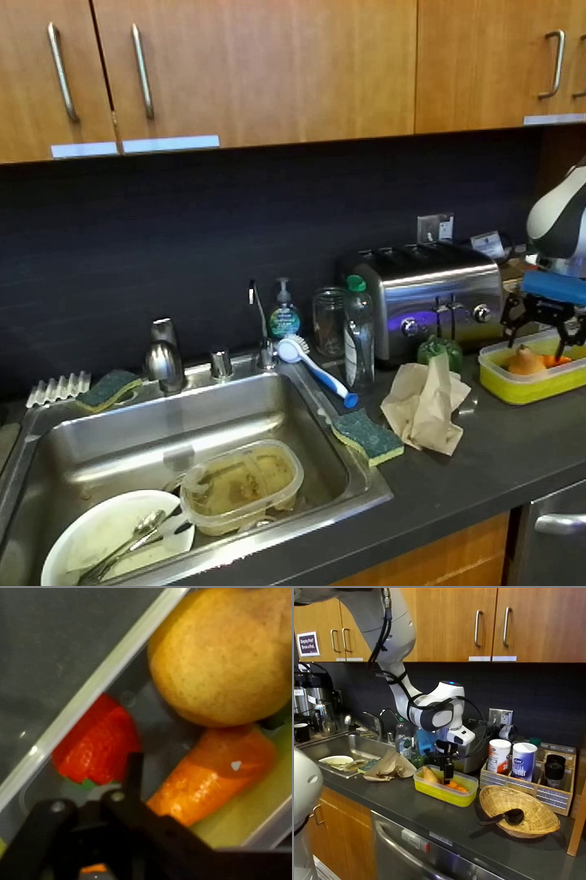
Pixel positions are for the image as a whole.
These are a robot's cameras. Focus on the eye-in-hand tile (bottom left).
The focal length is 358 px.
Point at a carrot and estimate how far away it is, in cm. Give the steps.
Pixel: (212, 776)
Edge pixels: (188, 753), (234, 796)
Apparent span = √((234 - 188)² + (796 - 753)²) = 63 px
True span ≈ 3.3 cm
Distance = focal length × true span / apparent span = 358 × 3.3 / 63 = 18.8 cm
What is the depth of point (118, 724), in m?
0.175
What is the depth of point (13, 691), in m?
0.194
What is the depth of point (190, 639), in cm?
14.7
